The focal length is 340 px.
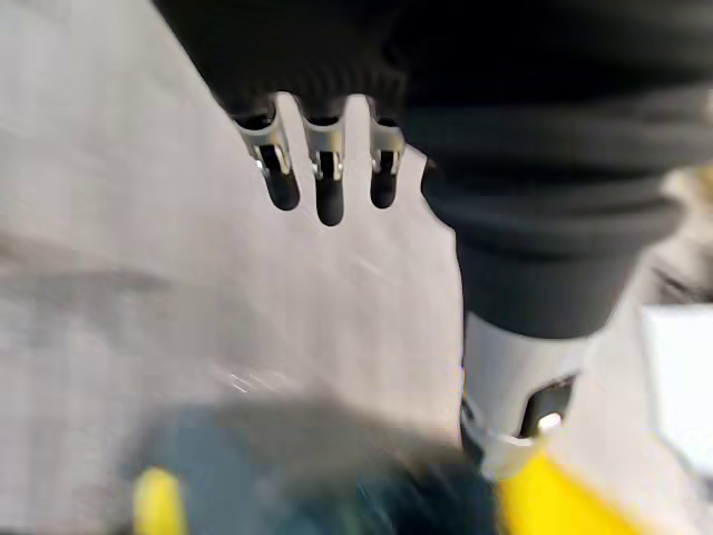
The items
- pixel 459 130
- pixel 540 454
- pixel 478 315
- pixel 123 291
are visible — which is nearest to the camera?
pixel 459 130

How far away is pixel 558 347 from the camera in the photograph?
0.096 m

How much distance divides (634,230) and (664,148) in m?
0.012

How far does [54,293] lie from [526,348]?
1.894 feet

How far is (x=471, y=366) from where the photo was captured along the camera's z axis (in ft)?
0.392

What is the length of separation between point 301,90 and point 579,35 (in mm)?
44

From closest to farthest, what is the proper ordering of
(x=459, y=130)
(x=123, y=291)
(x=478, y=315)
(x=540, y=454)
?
(x=459, y=130), (x=478, y=315), (x=540, y=454), (x=123, y=291)

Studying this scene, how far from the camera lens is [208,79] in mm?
64

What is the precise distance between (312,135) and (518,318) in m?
0.132

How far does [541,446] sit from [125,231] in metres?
0.554

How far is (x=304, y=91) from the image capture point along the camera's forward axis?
62 millimetres

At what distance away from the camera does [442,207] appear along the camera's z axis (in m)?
0.059

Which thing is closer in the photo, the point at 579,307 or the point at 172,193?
the point at 579,307

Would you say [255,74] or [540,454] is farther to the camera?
[540,454]

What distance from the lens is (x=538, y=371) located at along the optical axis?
10.4cm

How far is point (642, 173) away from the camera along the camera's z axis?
0.048 metres

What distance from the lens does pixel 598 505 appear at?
0.224 metres

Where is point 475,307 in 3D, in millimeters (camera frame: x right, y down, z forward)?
(28, 8, 88)

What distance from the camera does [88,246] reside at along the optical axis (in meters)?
0.469

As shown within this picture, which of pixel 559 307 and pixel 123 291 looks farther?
pixel 123 291

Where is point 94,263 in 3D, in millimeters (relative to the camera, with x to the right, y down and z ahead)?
(-373, -18, 464)

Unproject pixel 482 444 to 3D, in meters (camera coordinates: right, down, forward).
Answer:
(0.045, 0.065, 0.132)
